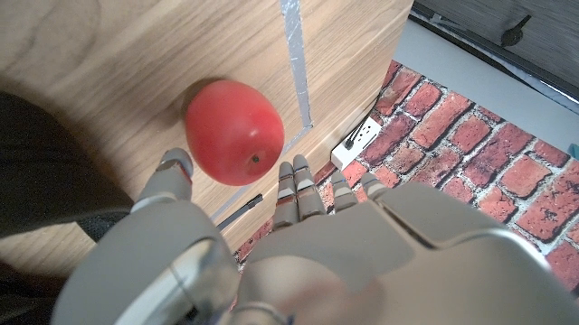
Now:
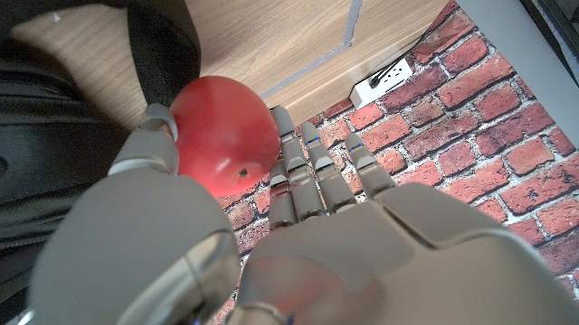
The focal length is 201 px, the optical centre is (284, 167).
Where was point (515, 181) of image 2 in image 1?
[523, 205]
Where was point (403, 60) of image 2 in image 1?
[369, 118]
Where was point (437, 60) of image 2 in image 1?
[399, 109]
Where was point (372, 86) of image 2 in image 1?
[347, 148]
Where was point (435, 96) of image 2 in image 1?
[410, 140]
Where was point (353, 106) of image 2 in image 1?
[336, 169]
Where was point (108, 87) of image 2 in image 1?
[54, 251]
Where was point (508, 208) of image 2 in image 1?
[534, 237]
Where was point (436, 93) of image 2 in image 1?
[410, 137]
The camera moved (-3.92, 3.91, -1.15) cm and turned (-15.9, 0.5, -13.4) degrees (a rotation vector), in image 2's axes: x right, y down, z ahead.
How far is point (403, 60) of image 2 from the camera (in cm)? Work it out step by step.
In image 1: (369, 118)
Lens distortion: small, but non-square pixels can throw off triangulation
Depth ≈ 49.2 cm
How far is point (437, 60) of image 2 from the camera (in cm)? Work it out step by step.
In image 1: (399, 109)
Lens distortion: small, but non-square pixels can throw off triangulation
Depth ≈ 53.9 cm
